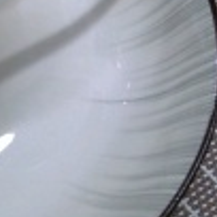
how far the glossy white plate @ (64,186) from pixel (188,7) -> approx. 5.8 centimeters
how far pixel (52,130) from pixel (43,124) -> approx. 0.3 centimeters
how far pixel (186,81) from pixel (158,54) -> approx. 1.6 centimeters
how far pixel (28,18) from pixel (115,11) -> approx. 2.7 centimeters
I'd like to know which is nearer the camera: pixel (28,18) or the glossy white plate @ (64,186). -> the glossy white plate @ (64,186)
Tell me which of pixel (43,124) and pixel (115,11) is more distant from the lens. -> pixel (115,11)
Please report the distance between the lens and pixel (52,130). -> approx. 12.2 centimeters
